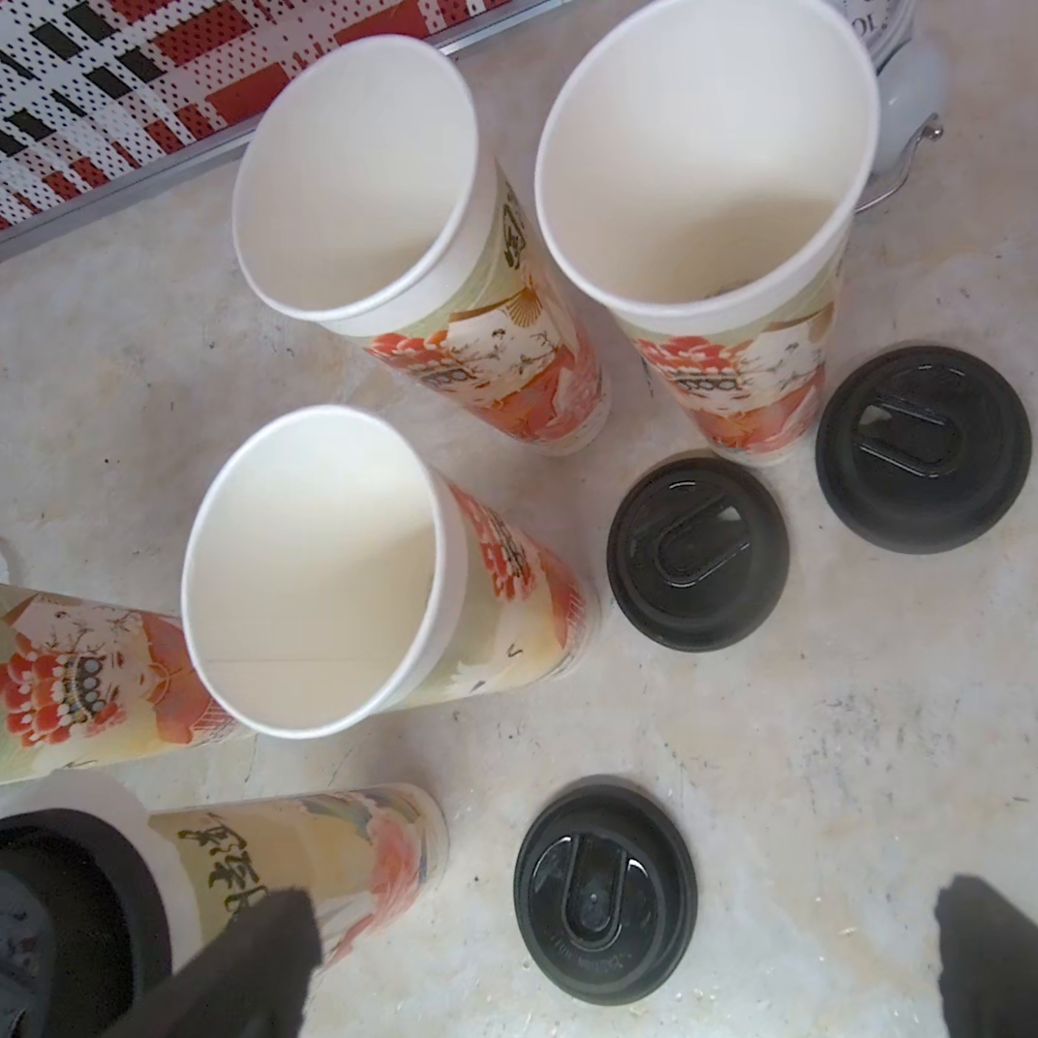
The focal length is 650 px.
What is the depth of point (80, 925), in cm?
17.1
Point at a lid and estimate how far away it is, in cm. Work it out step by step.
Location: (925, 429)
Edges: (923, 347), (923, 552)
Size in pixels = 552 - 347 = 205 px
Physical size ~ 8.7 cm
Depth = focal length * physical size / size in pixels = 650 * 8.7 / 205 = 27.6 cm
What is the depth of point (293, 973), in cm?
9.1
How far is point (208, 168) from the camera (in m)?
0.476
